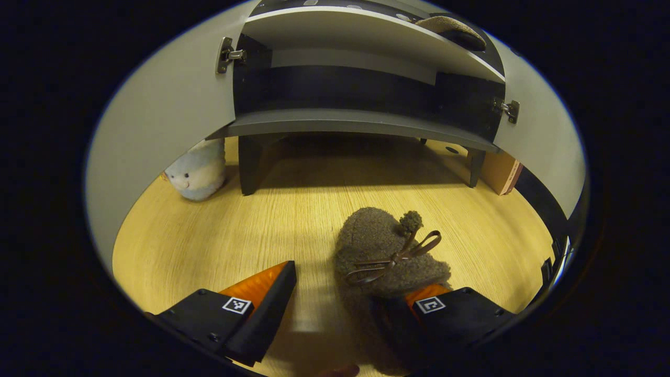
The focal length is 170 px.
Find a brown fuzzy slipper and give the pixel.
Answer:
[390,252]

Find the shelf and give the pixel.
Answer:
(391, 33)

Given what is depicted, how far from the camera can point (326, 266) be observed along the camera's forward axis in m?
0.171

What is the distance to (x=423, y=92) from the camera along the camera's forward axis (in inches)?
14.97

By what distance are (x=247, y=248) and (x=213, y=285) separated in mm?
74

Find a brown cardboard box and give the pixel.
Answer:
(502, 170)

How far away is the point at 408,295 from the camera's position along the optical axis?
83 mm

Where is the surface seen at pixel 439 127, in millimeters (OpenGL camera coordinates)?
(193, 134, -242)

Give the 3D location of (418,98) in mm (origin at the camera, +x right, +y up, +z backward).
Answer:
(266, 335, -400)

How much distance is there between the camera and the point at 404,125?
0.208 meters

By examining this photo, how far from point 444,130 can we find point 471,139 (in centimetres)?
7.0

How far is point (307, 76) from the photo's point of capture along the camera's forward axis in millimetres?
345

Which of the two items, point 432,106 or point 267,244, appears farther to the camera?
point 432,106

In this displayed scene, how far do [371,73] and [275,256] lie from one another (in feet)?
1.686

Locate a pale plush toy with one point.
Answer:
(196, 170)

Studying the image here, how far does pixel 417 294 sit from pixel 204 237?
257mm

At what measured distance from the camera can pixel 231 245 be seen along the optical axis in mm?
176

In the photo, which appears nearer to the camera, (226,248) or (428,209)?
(226,248)

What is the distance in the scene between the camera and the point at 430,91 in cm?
37.4

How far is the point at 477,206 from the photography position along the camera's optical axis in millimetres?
265

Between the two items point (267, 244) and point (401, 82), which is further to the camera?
point (401, 82)
